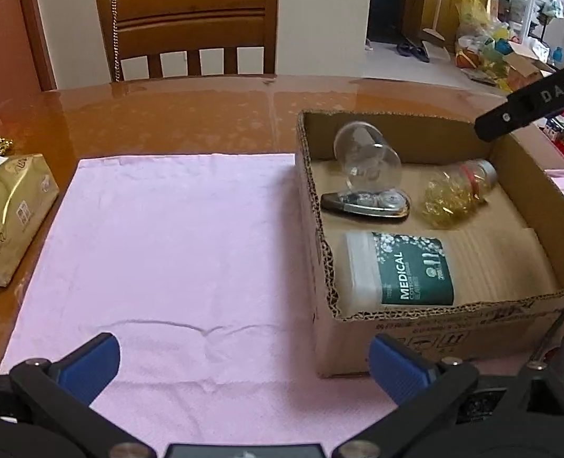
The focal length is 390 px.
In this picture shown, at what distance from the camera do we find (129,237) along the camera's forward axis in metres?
0.337

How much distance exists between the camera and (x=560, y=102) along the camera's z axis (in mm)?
162

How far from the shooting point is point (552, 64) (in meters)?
3.258

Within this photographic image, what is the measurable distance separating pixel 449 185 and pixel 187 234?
0.846 feet

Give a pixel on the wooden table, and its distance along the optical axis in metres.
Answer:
(154, 112), 0.513 metres

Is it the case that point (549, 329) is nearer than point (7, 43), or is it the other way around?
point (549, 329)

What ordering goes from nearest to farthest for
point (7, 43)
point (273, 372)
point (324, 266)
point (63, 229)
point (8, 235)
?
1. point (324, 266)
2. point (273, 372)
3. point (8, 235)
4. point (63, 229)
5. point (7, 43)

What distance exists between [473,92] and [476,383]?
72.5 cm

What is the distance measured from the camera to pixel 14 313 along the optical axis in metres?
0.269

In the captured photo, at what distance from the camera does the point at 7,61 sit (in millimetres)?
1443

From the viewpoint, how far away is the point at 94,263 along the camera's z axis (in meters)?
0.313

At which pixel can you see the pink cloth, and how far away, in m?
(165,249), 0.330 m

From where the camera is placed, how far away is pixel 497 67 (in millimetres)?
2854

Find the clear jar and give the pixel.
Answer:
[365,157]

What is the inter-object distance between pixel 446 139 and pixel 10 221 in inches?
17.97

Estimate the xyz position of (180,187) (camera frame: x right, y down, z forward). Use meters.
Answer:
(-0.103, -0.043, 0.392)

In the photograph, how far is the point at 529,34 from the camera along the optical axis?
10.331ft

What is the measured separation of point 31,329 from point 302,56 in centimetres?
211.0

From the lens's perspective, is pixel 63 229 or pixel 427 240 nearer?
pixel 427 240

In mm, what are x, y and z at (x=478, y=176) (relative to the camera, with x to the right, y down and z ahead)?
(201, -54, 362)

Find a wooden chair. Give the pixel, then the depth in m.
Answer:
(191,31), 0.747 m

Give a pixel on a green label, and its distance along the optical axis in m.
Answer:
[399,268], 0.256 m
